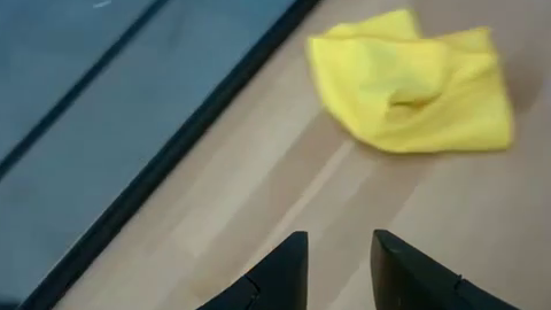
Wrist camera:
The physical width of the cloth @ (413, 80) comes out to 20.9 centimetres.
Along the camera's viewing axis, the cloth @ (413, 80) is 40.1 centimetres out.
